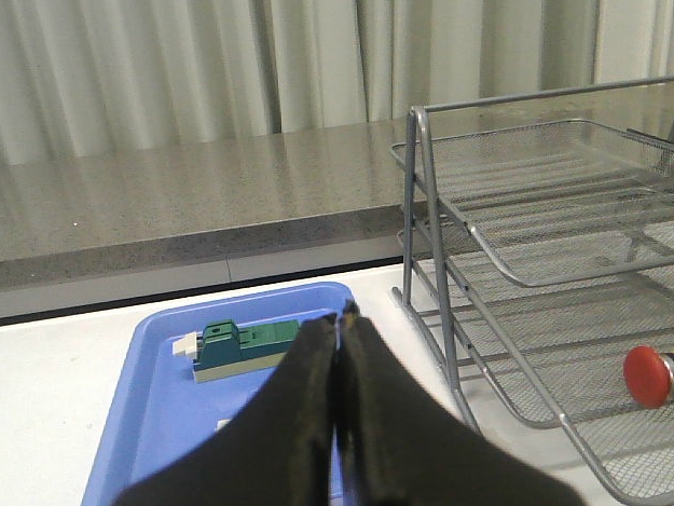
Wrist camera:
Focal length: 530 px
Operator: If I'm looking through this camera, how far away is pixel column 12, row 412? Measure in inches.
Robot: About 22.1 in.
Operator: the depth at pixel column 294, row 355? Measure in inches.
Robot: About 4.0 in.
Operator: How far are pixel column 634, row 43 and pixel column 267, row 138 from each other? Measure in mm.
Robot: About 916 mm.
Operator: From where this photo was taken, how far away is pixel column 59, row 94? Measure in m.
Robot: About 1.164 m.
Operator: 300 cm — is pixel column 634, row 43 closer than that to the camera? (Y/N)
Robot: Y.
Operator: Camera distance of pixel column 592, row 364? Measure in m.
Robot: About 0.520 m.
